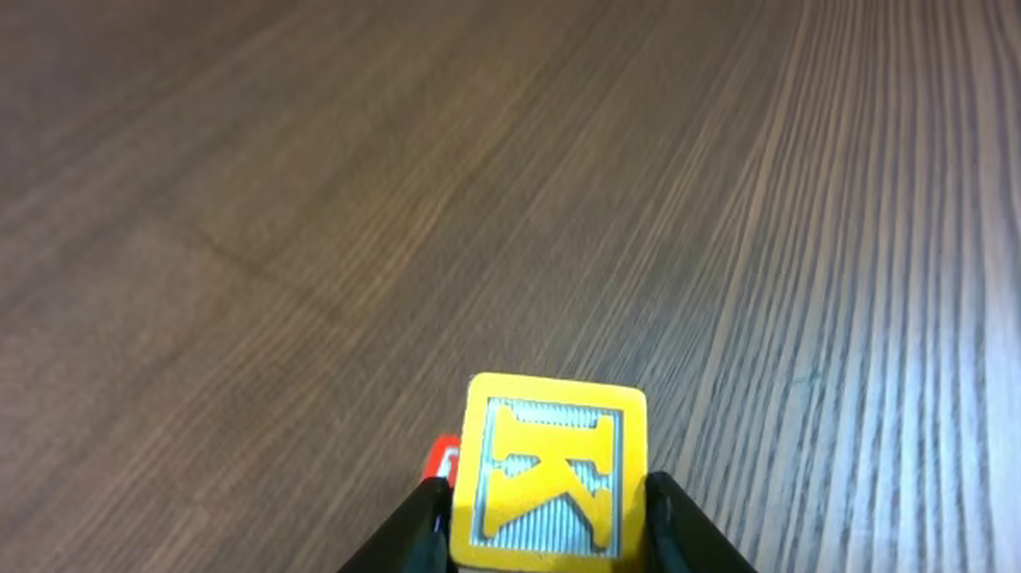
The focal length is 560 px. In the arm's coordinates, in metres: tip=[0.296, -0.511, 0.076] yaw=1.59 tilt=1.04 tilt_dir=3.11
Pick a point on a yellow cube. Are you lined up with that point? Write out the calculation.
Yellow cube: pixel (556, 471)
Where the gripper would land if it went straight down: (542, 506)
Gap right in the image: about 0.001 m
Gap up in the image: about 0.003 m
Image right, in the arm's axes = (cos(yaw), sin(yaw)) = (cos(1.59), sin(1.59)) = (-0.019, 1.000)
Image up, in the arm's axes = (-sin(yaw), cos(yaw)) = (-1.000, -0.019)
Move = gap right * image right + gap up * image up = 0.001 * (-0.019, 1.000) + 0.003 * (-1.000, -0.019) = (-0.003, 0.001) m
Target = tip + move = (0.296, -0.511) + (-0.003, 0.001) = (0.293, -0.510) m
Length of the move = sqrt((-0.003)^2 + 0.001^2) = 0.003 m
Lined up (within 0.02 m)? 0.003 < 0.02, so yes
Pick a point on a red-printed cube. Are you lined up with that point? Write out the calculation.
Red-printed cube: pixel (442, 457)
Where the gripper would land if it went straight down: (542, 506)
Gap right in the image: about -0.024 m
Gap up in the image: about 0.025 m
Image right, in the arm's axes = (cos(yaw), sin(yaw)) = (cos(1.59), sin(1.59)) = (-0.019, 1.000)
Image up, in the arm's axes = (-sin(yaw), cos(yaw)) = (-1.000, -0.019)
Move = gap right * image right + gap up * image up = -0.024 * (-0.019, 1.000) + 0.025 * (-1.000, -0.019) = (-0.025, -0.024) m
Target = tip + move = (0.296, -0.511) + (-0.025, -0.024) = (0.271, -0.535) m
Length of the move = sqrt((-0.025)^2 + (-0.024)^2) = 0.035 m
Lined up (within 0.02 m)? 0.035 >= 0.02, so no
